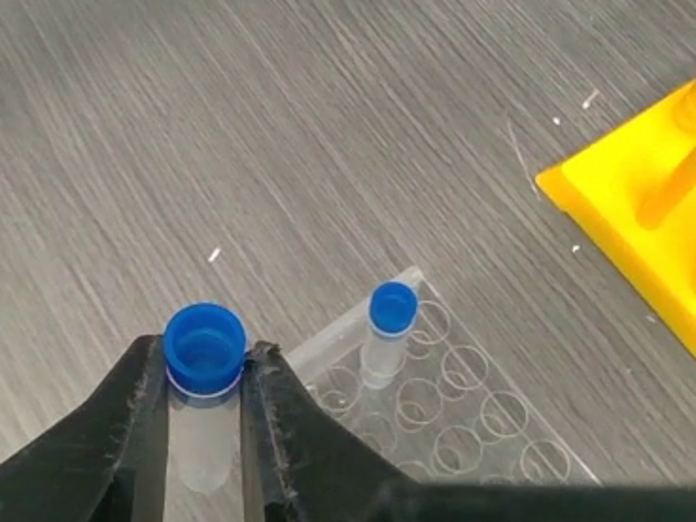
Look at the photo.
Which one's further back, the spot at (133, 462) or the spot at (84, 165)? The spot at (84, 165).
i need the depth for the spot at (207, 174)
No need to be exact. 0.33 metres.
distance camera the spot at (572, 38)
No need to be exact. 0.36 metres.
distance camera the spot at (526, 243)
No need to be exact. 0.33 metres.
